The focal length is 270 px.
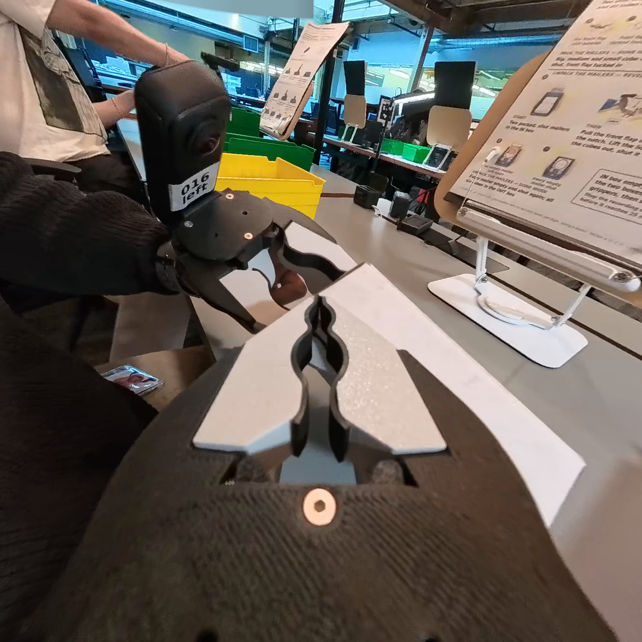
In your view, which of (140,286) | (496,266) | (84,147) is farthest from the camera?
(84,147)

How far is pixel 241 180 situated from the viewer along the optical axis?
46.8 cm

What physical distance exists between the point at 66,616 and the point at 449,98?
7.874 feet

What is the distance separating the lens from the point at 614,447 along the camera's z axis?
0.281 meters

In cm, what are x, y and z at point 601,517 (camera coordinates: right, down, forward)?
(23.1, 16.2, 22.2)

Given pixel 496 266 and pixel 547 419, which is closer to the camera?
pixel 547 419

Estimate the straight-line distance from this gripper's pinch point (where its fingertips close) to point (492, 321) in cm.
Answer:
39.2

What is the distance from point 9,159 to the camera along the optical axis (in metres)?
0.245

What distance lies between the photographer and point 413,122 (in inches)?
93.71

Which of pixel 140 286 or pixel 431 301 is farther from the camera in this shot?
pixel 431 301

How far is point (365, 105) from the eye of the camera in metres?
2.380

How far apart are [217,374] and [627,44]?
550mm

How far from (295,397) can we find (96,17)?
1275mm

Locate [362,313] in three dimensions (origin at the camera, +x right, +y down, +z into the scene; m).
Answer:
(0.024, -0.004, 0.153)

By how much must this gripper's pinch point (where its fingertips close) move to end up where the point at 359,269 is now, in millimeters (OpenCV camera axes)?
(25, -18, 18)

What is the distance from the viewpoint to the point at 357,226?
0.697 meters

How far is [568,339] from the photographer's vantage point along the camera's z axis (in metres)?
0.427

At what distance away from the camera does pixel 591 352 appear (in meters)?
0.416

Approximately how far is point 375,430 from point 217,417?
0.134ft

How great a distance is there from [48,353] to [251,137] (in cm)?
85.9

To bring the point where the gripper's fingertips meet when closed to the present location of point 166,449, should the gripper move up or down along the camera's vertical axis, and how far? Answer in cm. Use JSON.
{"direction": "down", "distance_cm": 4.5}

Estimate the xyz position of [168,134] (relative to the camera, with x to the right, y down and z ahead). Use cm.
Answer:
(-7.2, -8.8, 12.7)

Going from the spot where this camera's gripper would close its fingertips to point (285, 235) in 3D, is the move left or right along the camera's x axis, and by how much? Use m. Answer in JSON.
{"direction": "left", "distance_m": 0.027}

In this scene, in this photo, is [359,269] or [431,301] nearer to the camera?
[359,269]

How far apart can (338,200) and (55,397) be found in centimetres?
84.2

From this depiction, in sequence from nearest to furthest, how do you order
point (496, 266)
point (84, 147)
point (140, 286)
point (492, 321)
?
point (140, 286)
point (492, 321)
point (496, 266)
point (84, 147)

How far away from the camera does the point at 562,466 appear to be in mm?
129
